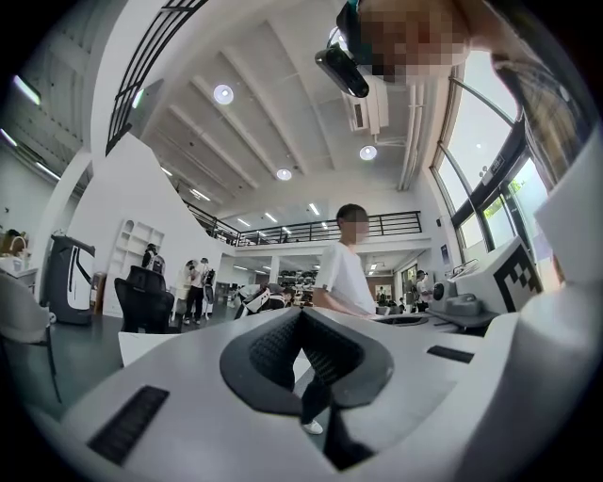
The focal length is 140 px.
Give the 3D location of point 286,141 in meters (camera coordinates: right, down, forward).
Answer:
(-0.422, -3.376, 4.279)

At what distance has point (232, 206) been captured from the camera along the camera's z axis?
676.2 centimetres

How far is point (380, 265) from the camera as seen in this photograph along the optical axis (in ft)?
18.925

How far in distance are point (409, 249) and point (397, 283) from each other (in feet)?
11.320

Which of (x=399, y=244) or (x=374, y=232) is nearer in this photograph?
(x=399, y=244)

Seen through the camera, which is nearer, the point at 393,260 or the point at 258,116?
the point at 258,116

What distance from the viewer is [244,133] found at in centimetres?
402.2

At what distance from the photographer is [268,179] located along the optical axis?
610.9 centimetres

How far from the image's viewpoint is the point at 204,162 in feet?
16.005

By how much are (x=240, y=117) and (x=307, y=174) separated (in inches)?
131.45

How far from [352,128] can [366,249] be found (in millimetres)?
3404

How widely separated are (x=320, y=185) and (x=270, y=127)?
2.809 metres

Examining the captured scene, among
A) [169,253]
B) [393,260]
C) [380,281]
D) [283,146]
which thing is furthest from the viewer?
[380,281]

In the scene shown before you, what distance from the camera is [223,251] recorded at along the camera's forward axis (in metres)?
4.910

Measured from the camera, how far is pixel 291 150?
4.587 meters

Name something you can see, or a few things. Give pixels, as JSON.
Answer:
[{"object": "person", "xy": [344, 272]}]

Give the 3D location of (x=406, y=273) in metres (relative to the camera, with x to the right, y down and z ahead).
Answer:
(4.943, 1.538, 5.565)

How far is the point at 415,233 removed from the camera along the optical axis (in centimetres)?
343.7
